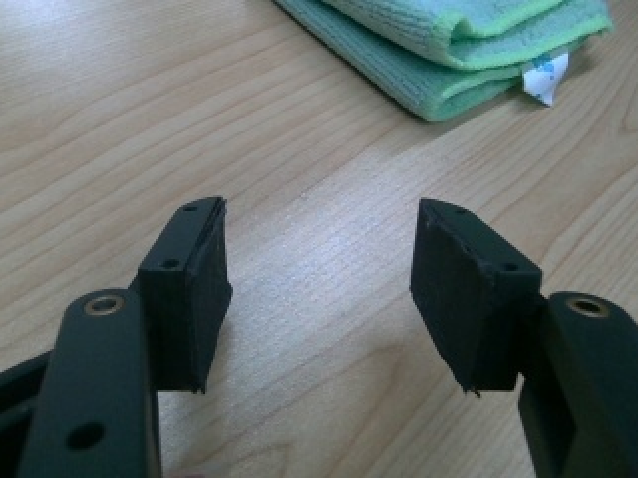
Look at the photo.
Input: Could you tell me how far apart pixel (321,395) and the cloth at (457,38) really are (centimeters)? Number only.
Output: 13.0
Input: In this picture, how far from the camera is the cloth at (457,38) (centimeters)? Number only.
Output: 15.6
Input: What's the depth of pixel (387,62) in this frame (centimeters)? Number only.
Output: 16.3
